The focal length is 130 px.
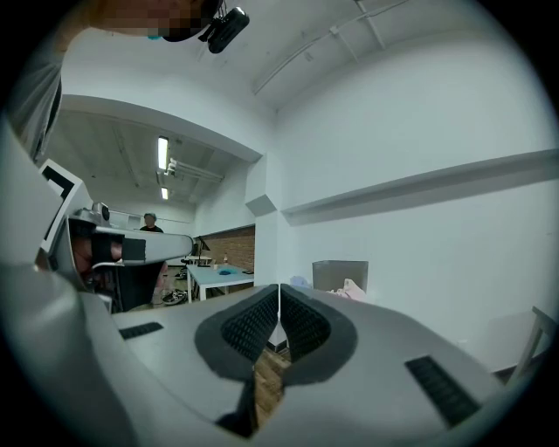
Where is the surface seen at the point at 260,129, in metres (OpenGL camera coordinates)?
(-0.219, 1.116, -1.394)

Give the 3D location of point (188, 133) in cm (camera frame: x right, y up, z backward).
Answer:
(-85.3, 83.8, -95.7)

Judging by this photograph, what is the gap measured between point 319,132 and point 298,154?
0.966 feet

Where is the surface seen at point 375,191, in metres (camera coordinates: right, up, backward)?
(0.675, 0.213, -0.794)

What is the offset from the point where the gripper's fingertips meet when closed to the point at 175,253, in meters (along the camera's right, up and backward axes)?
(-0.100, 0.020, -0.007)

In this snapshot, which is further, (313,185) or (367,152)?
(313,185)

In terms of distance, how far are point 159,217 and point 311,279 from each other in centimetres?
622.1

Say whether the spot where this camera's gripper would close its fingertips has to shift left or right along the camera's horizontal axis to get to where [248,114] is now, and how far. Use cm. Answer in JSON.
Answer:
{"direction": "left", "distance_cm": 35.0}

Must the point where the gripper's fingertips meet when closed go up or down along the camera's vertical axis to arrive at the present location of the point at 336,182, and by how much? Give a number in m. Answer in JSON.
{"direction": "up", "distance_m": 0.338}

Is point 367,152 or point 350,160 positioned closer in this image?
point 367,152

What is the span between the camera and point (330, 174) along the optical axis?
0.937 meters

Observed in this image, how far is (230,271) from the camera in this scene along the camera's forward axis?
1.541m

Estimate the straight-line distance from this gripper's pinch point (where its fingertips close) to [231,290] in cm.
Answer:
252.7

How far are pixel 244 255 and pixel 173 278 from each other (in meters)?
3.050

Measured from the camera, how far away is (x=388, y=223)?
2.423ft

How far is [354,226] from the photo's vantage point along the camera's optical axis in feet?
3.005

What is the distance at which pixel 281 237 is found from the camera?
127.2 cm

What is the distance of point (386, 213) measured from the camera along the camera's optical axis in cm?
75.4

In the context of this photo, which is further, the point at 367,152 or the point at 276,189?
the point at 276,189

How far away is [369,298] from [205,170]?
3.526 m

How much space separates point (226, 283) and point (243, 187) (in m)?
1.493

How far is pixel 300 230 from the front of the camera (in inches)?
50.75

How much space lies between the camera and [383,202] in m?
0.773

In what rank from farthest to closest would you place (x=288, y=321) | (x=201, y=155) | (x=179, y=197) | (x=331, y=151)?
1. (x=179, y=197)
2. (x=201, y=155)
3. (x=331, y=151)
4. (x=288, y=321)

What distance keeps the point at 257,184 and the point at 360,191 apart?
981mm

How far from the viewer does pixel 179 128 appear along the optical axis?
88.1cm

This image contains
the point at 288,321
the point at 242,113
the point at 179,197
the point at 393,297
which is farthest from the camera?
the point at 179,197
